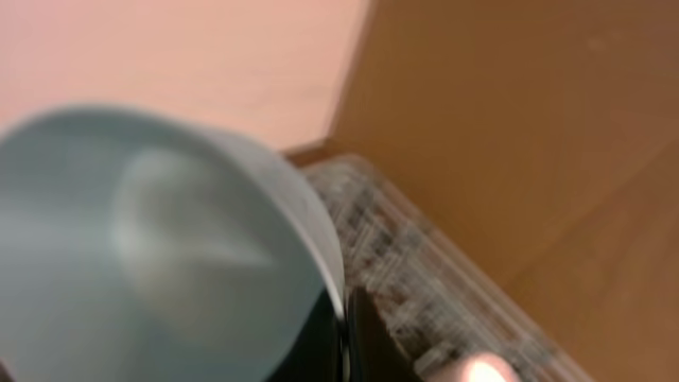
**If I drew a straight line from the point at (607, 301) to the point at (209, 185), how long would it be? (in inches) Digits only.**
18.7

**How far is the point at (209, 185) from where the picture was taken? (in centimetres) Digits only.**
13.2

